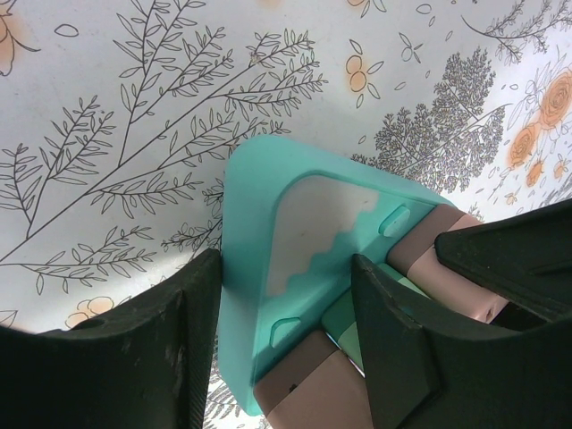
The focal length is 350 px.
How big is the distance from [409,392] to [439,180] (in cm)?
17.4

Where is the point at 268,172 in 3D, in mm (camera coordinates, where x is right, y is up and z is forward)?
(-4, 14, 111)

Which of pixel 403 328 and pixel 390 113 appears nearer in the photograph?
pixel 403 328

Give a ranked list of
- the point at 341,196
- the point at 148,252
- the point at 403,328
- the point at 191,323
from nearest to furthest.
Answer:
the point at 403,328
the point at 191,323
the point at 341,196
the point at 148,252

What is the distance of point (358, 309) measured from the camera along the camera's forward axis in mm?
126

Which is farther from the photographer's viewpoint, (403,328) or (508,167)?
(508,167)

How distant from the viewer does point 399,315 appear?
8.2 centimetres

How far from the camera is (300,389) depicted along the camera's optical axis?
0.141 metres

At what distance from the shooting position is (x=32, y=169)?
116mm

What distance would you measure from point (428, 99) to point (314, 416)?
6.52 inches

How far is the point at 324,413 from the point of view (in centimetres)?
13.4

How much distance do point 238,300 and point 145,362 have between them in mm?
69

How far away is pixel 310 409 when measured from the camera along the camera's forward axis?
0.447 ft

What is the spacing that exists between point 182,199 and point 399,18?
0.130 meters

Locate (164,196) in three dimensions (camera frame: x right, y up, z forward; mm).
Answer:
(-47, 8, 141)

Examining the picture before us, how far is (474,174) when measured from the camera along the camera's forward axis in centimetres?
23.6

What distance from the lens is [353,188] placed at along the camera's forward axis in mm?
122
